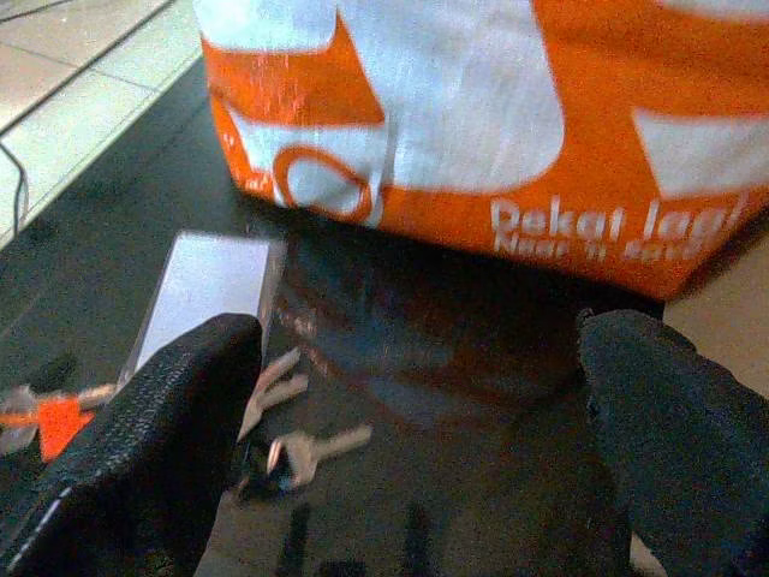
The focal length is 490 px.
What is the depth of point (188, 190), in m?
0.294
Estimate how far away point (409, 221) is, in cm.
24.8
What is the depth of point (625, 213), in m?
0.201
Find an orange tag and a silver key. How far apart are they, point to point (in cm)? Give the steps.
Orange tag: pixel (60, 417), depth ≈ 20.5 cm
Silver key: pixel (303, 450), depth ≈ 21.4 cm
Gap in the image plane ≈ 10.2 cm
Depth gap = 21.4 − 20.5 = 0.9 cm
Distance = √(gap in the image plane² + depth gap²) = √(10.2² + 0.9²) = 10.2 cm
